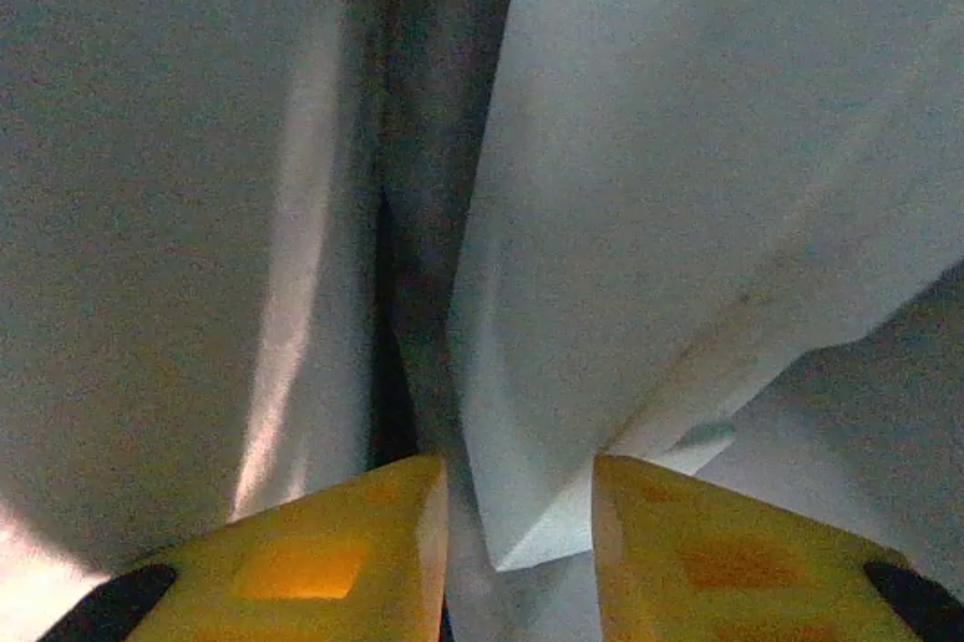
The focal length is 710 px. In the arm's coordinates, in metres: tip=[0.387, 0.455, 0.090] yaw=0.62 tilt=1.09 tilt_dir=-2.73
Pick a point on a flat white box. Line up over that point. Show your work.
Flat white box: pixel (751, 141)
Going straight down, the gripper lands at: (662, 441)
Error right in the picture ≈ 0.028 m
Error up in the picture ≈ 0.050 m
Picture right, in the arm's axes = (cos(yaw), sin(yaw)) = (cos(0.62), sin(0.62)) = (0.814, 0.581)
Picture up, in the arm's axes = (-sin(yaw), cos(yaw)) = (-0.581, 0.814)
Move = error right × picture right + error up × picture up = 0.028 × (0.814, 0.581) + 0.050 × (-0.581, 0.814) = (-0.006, 0.057) m
Goal = tip + move = (0.387, 0.455) + (-0.006, 0.057) = (0.381, 0.512) m
Length of the move = √((-0.006)² + 0.057²) = 0.057 m
Lined up to begin with (within 0.02 m)? 0.057 ≥ 0.02, so no
